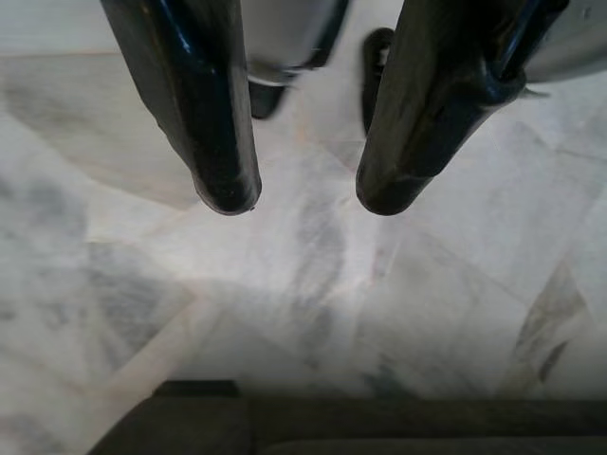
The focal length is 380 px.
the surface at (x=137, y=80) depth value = 6.0 centimetres
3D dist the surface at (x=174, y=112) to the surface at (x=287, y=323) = 64.5 centimetres
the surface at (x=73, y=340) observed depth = 62.6 centimetres
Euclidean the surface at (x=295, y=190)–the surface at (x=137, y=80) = 58.7 centimetres
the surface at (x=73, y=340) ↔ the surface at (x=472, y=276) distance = 72.3 centimetres
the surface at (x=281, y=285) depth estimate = 66.5 centimetres
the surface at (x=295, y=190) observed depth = 64.6 centimetres
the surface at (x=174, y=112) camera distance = 6.0 centimetres
